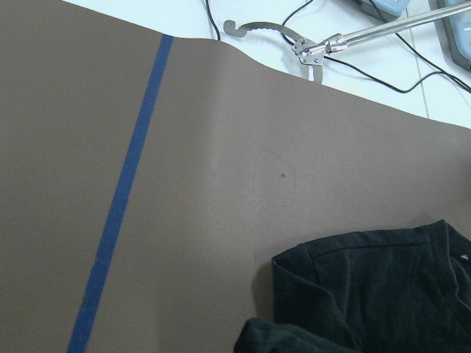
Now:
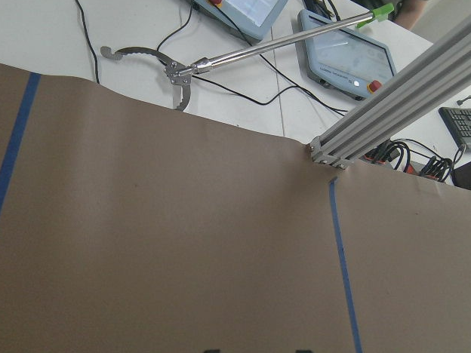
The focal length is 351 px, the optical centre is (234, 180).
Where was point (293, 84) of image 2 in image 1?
[437, 69]
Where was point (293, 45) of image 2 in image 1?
[432, 25]
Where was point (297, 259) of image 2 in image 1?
out of view
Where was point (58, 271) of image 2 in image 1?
[194, 278]
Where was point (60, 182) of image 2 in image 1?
[196, 163]
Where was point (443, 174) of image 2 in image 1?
out of view
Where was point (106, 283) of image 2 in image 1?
[251, 299]
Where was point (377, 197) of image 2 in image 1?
out of view
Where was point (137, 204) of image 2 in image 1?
[285, 197]
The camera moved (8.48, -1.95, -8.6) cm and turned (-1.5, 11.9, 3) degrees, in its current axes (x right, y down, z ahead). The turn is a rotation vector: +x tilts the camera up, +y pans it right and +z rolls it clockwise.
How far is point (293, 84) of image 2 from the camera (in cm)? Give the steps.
In image 1: (437, 69)
Lens distortion: small
With the camera's turn undone = (437, 69) rotated by (1.5, -11.9, -3) degrees = (345, 61)
Parallax in x = 345 − 293 = 52 px
Pixels from centre = 345 − 234 = 111 px
Depth = (focal length × move right − pixels from centre × move ahead) / parallax = (351 × 8.48 − 111 × (-8.6)) / 52 = (2976.48 − (-954.6)) / 52 = 3931.08 / 52 = 75.6 cm
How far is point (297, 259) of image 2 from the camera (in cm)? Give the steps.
In image 1: out of view, so can't triangulate
Estimated depth ≈ 43.2 cm
